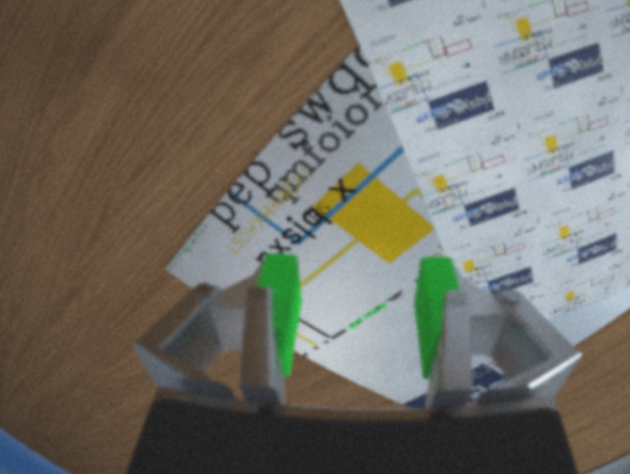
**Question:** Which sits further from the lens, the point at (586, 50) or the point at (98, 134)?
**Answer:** point at (98, 134)

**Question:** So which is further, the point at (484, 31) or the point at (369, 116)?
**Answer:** point at (369, 116)

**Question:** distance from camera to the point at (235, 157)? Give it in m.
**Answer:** 0.18

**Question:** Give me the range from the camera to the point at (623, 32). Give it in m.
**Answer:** 0.12

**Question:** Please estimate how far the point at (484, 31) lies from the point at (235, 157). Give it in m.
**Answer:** 0.13

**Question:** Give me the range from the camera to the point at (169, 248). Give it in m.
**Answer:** 0.23

